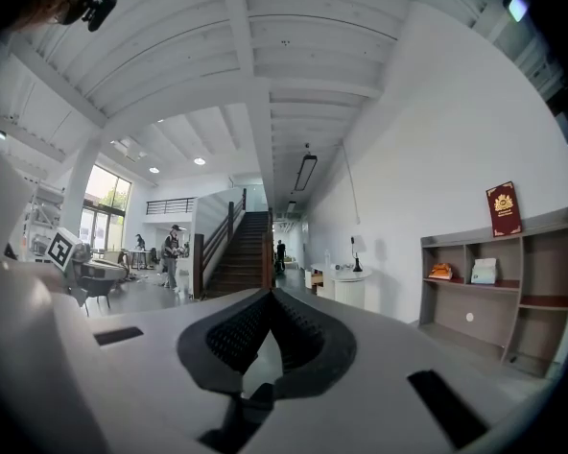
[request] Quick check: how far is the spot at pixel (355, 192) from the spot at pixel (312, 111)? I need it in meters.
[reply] 1.20 m
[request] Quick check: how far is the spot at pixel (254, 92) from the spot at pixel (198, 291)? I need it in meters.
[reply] 3.30 m
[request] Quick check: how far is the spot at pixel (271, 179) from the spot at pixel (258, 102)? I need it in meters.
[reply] 1.75 m
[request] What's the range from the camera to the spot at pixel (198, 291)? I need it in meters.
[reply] 2.51 m
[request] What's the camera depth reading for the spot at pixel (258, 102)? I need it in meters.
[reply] 1.11 m
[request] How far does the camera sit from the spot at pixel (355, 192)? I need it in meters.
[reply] 1.87 m
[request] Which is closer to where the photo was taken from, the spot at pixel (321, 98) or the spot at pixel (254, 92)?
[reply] The spot at pixel (254, 92)
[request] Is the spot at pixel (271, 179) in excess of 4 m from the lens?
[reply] No
